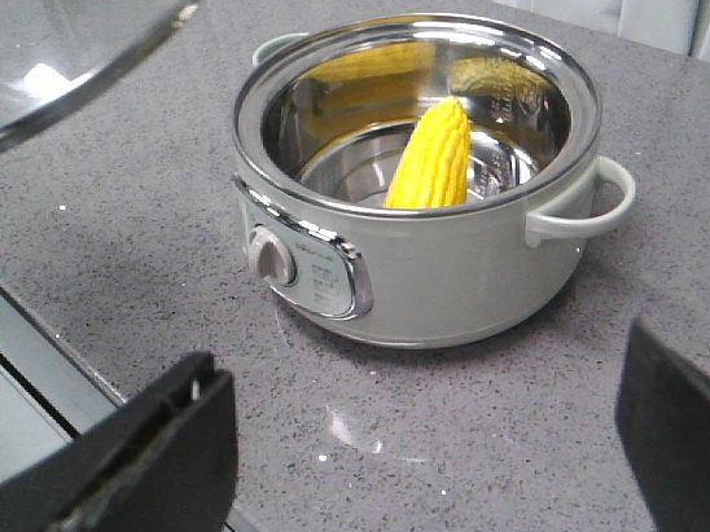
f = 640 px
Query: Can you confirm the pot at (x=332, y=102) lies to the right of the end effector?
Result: Nope
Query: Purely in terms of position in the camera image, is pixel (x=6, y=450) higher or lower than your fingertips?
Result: Lower
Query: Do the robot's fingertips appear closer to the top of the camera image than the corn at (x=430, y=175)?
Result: Nope
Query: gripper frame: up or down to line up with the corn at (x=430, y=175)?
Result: Down
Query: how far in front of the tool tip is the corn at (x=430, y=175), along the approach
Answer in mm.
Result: ~306mm
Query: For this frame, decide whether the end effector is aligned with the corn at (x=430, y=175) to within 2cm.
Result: Nope
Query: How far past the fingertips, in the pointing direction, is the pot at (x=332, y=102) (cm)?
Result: ~39.6cm
